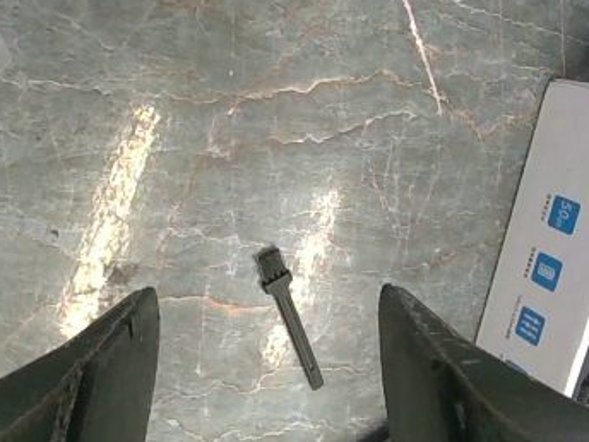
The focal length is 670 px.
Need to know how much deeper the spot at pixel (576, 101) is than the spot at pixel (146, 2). Roughly 8.9 cm.
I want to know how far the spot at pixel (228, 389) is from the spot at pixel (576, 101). 20.7 cm or so.
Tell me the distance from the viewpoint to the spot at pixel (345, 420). 34.1 cm or so.
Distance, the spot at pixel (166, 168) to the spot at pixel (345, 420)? It comes to 16.8 cm.
